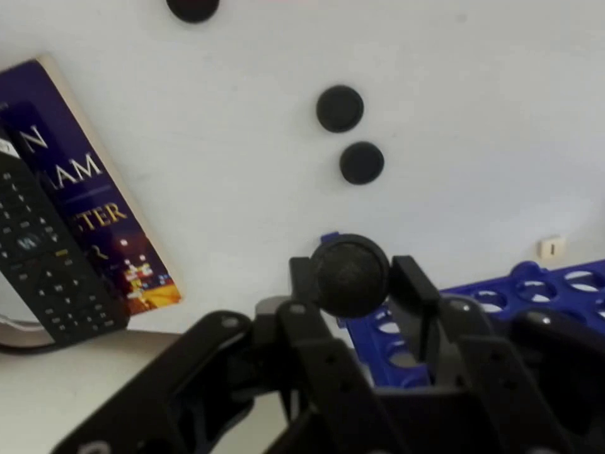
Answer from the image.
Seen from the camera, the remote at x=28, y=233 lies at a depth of 0.276 m.
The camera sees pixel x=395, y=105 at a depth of 0.316 m.
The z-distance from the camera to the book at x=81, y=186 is 0.287 m.
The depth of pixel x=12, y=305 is 0.352 m.
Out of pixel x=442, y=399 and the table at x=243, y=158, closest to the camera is pixel x=442, y=399.
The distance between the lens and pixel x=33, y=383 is 0.371 m.
